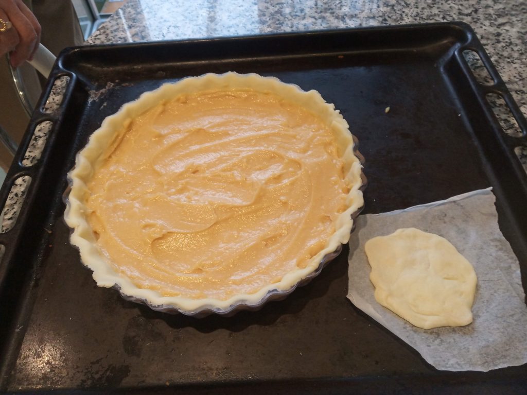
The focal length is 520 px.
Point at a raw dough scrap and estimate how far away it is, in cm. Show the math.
Pixel: (421, 278)
Edge pixels: (368, 240), (471, 314)
Span in the image = sqrt((471 - 368)^2 + (314 - 240)^2) = 127 px
Physical span ≈ 10.7 cm
Distance from the camera = focal length * physical span / span in the image = 520 * 10.7 / 127 = 43.8 cm
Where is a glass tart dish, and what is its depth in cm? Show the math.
Pixel: (214, 194)
Edge pixels: (70, 226), (359, 158)
Span in the image = sqrt((359 - 70)^2 + (226 - 158)^2) = 297 px
Physical span ≈ 27.0 cm
Distance from the camera = focal length * physical span / span in the image = 520 * 27.0 / 297 = 47.3 cm
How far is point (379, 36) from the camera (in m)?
0.612
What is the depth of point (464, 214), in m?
0.483
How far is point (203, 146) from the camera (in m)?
0.512
